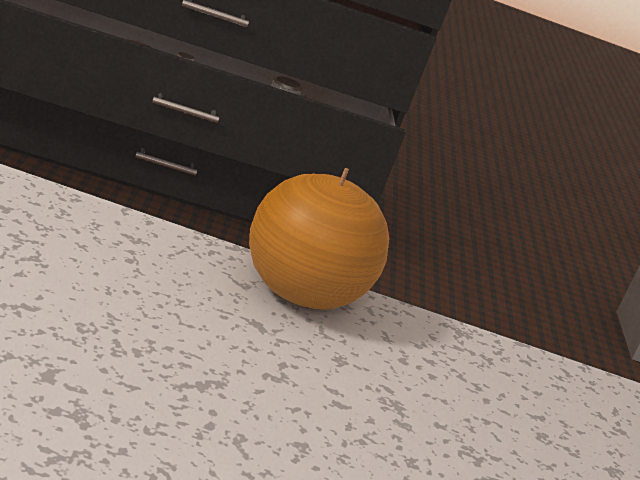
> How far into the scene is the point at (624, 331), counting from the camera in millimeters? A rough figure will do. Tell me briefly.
Depth: 2517 mm.
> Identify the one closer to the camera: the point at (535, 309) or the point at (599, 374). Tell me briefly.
The point at (599, 374) sits closer.
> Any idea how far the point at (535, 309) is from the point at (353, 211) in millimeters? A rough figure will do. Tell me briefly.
Around 1842 mm, point to point.
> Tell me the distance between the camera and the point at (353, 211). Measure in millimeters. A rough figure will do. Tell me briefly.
Roughly 697 mm.
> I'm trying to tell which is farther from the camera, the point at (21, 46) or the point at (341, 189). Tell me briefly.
That would be the point at (21, 46).
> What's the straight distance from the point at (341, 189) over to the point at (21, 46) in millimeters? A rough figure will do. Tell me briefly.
It comes to 1501 mm.
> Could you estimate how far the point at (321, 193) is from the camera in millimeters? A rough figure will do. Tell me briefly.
I'd say 698 mm.
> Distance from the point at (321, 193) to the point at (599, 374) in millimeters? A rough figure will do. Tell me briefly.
Looks like 222 mm.
